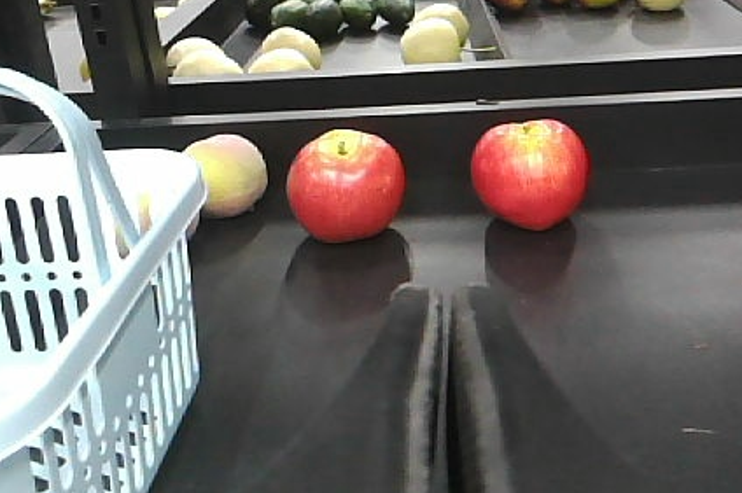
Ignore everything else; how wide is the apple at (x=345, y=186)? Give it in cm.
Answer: 9.7 cm
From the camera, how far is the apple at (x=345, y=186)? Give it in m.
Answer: 0.686 m
